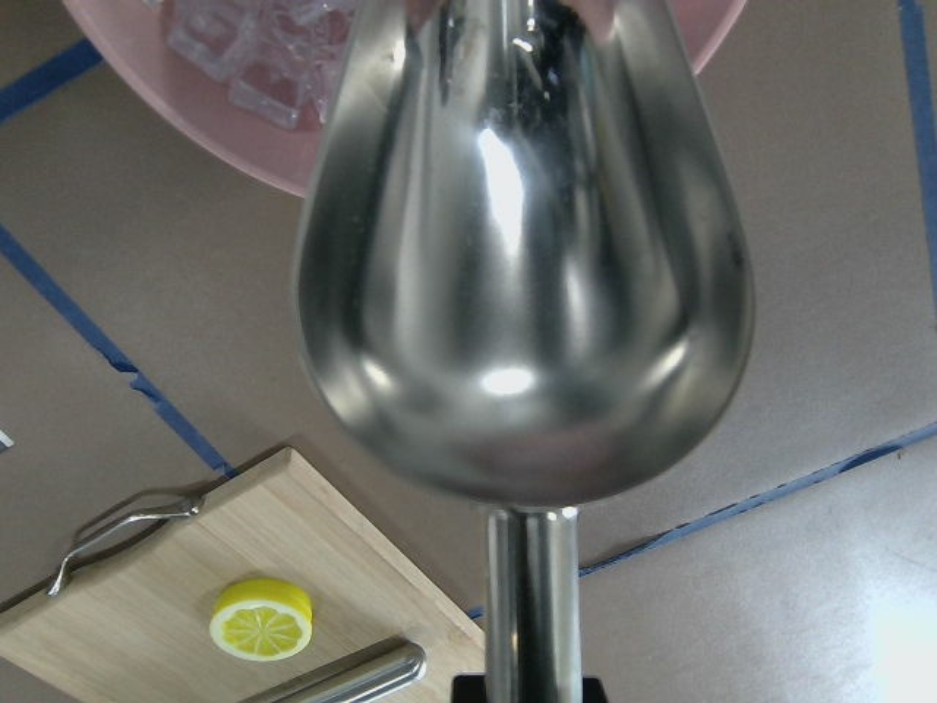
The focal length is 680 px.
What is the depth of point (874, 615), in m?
0.52
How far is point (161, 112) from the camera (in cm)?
18.9
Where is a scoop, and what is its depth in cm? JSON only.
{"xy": [524, 281], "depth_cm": 9.0}
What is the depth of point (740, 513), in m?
0.44
